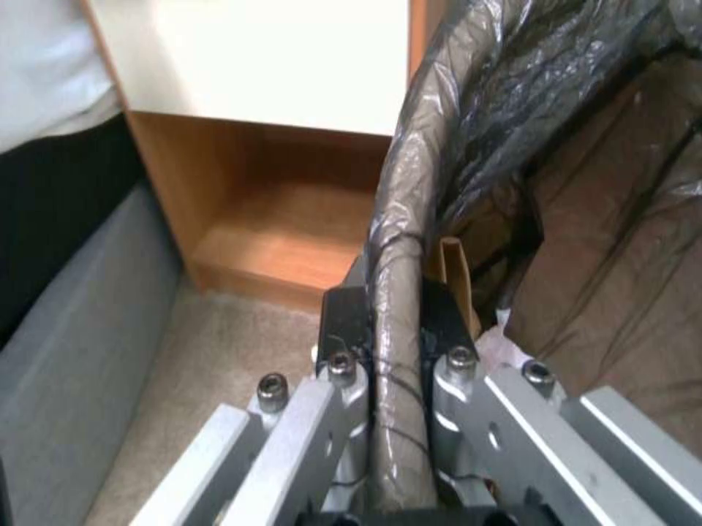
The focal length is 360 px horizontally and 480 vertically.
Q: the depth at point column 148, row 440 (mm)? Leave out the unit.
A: 534
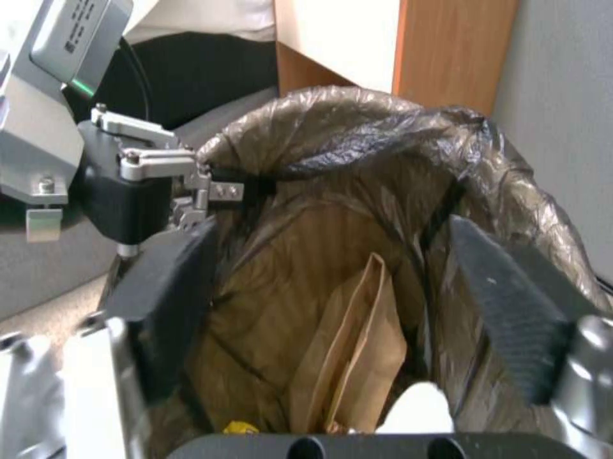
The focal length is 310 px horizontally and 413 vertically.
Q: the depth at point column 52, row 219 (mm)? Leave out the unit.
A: 160
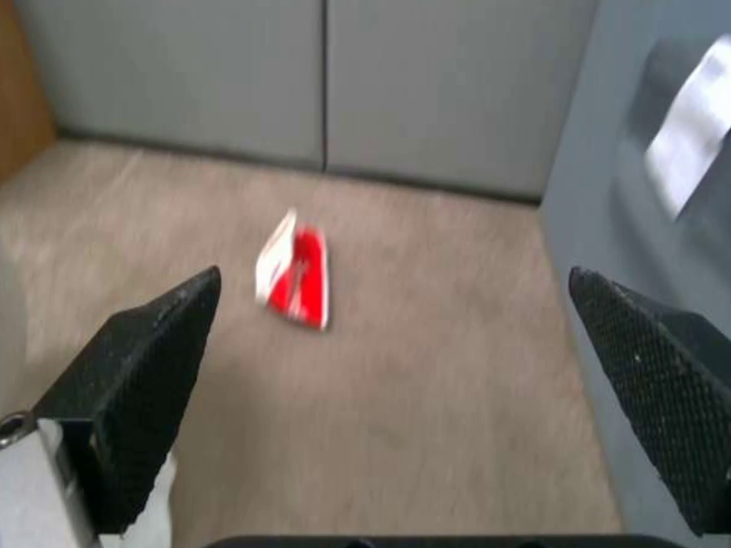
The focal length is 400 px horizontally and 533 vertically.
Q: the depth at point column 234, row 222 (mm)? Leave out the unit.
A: 640
